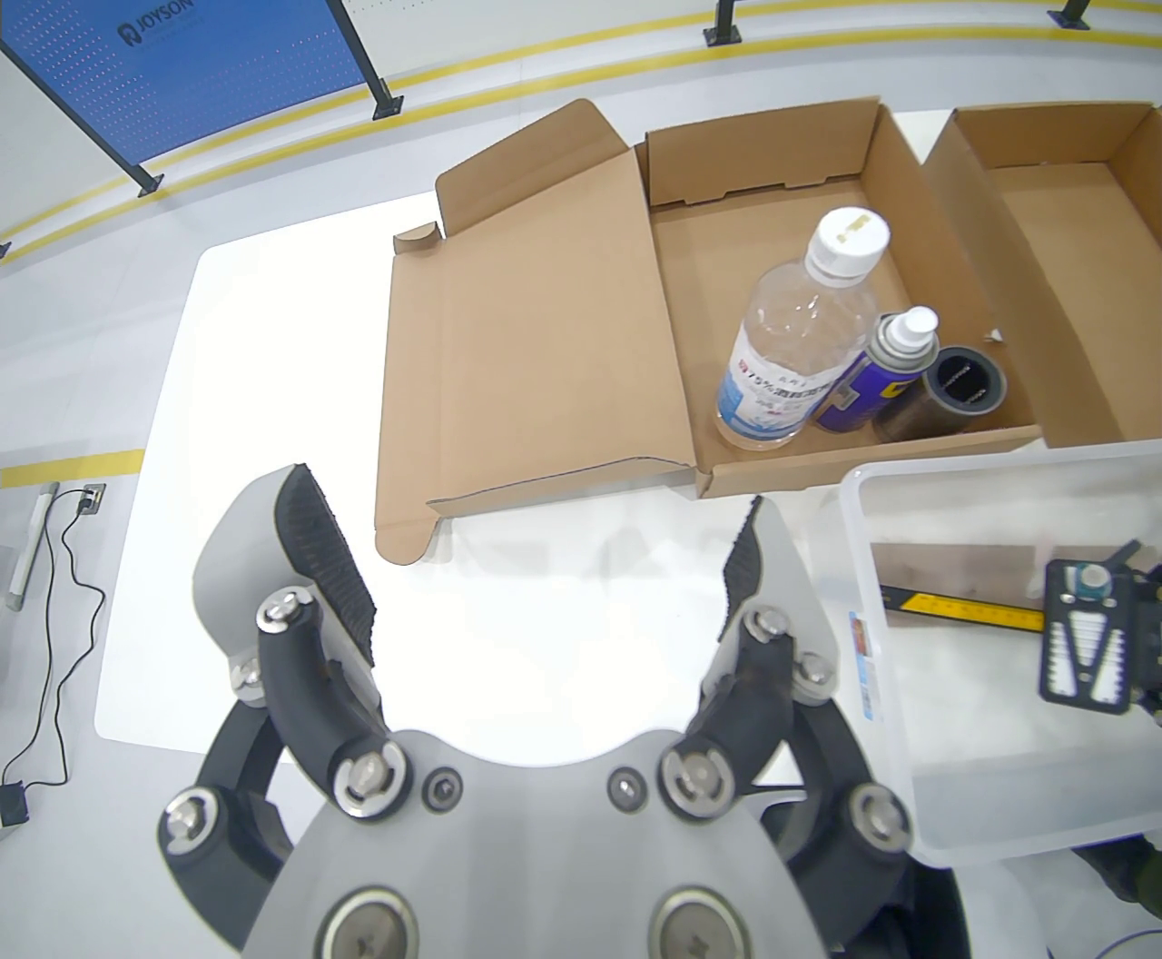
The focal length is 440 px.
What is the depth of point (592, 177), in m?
0.386
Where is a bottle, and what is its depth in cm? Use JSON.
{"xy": [812, 311], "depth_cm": 21.2}
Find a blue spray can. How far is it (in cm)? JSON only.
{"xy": [901, 348], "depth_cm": 24.5}
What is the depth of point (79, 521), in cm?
140.9
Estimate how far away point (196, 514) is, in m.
0.435
